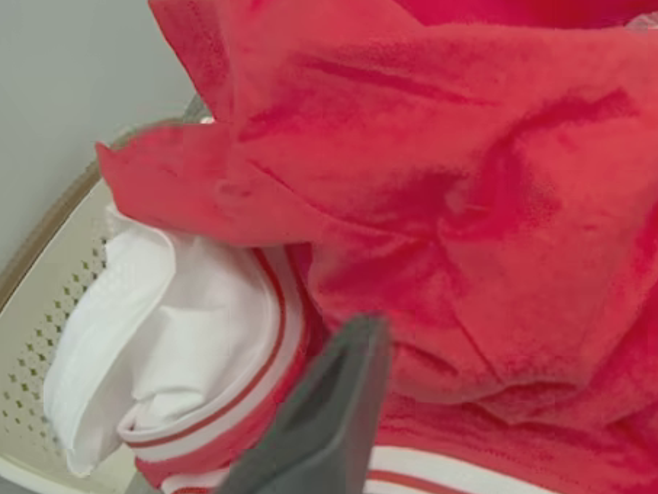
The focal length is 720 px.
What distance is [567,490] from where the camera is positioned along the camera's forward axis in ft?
0.670

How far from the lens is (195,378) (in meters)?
0.224

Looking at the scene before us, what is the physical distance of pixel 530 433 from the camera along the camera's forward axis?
0.683 ft

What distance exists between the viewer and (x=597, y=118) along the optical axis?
0.174m

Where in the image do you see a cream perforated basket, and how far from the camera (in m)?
(13,337), 0.570 m

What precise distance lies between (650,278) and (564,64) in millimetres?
62

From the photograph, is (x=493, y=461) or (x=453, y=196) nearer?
(x=453, y=196)

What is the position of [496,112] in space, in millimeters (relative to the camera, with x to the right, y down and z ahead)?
(40, -33, 169)

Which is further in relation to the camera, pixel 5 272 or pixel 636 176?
pixel 5 272

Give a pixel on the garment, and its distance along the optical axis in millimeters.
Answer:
(509, 162), 171 millimeters

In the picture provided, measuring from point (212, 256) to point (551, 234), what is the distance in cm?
12.3

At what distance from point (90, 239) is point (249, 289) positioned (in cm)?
41.1

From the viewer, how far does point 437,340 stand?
171 mm

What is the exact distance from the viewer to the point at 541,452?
20.7cm

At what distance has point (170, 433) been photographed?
0.228m

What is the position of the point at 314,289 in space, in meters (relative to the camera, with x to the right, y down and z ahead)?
(-0.004, 0.013, 0.216)

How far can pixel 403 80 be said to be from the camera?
0.584 ft

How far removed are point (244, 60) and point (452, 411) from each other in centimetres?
11.6

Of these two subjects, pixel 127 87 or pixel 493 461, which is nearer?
pixel 493 461
